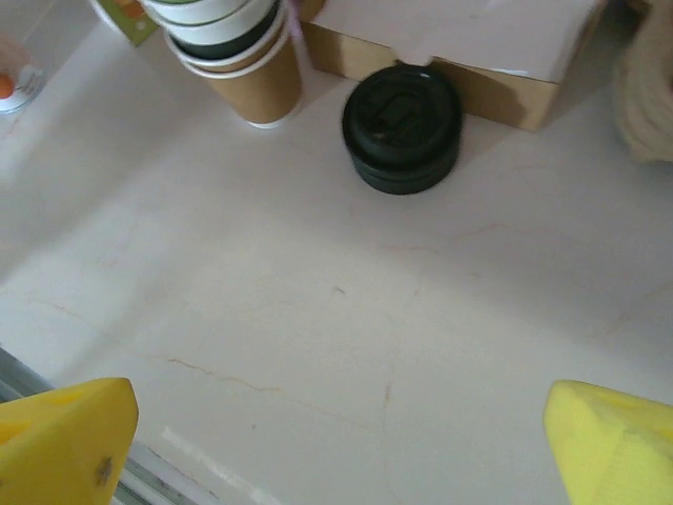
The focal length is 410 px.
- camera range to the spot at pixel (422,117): 290 millimeters
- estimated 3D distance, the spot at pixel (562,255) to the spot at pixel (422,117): 140 millimeters
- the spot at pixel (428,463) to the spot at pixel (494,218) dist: 179 millimeters
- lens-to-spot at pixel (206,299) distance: 336 millimeters
